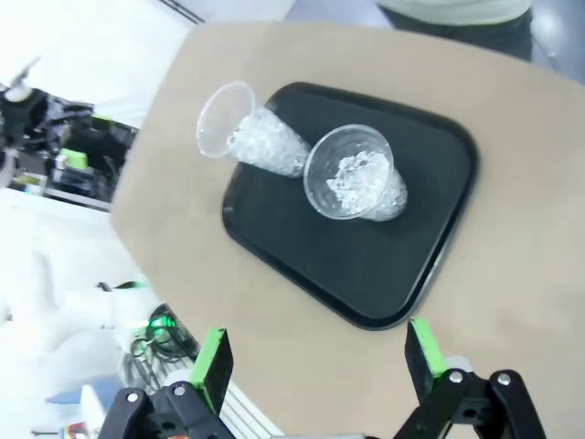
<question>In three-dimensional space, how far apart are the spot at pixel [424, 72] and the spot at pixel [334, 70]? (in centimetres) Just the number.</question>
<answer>14.2</answer>
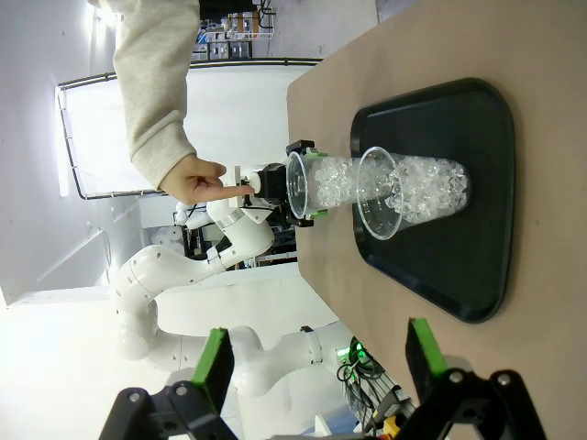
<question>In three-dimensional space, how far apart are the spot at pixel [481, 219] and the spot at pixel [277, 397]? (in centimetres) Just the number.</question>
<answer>215.5</answer>
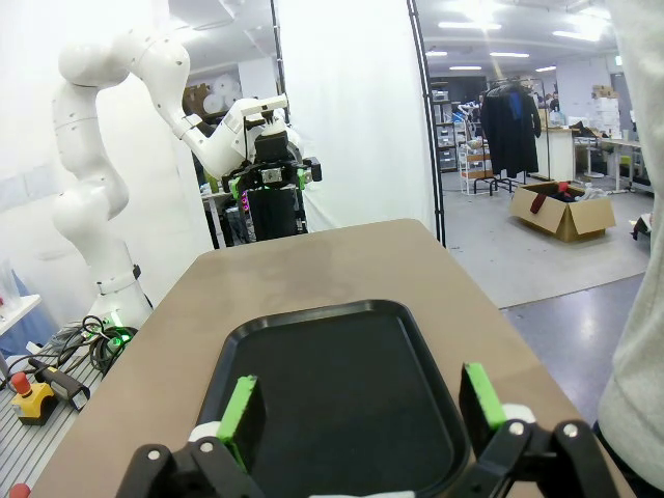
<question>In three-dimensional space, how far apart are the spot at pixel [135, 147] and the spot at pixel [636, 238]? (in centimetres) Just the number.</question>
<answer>395.8</answer>
